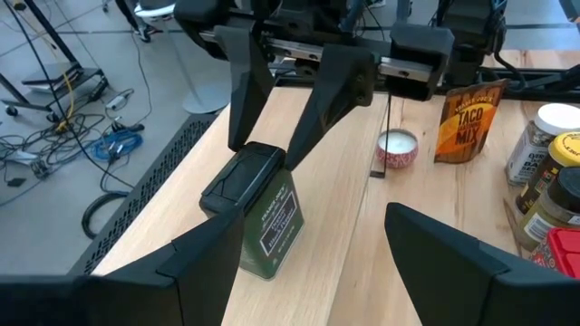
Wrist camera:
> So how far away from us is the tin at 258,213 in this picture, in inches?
6.8
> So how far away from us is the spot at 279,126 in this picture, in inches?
13.3
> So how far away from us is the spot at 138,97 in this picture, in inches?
90.3
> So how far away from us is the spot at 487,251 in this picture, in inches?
2.7
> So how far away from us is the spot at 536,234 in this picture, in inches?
12.5
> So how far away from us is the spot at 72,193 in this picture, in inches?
65.5
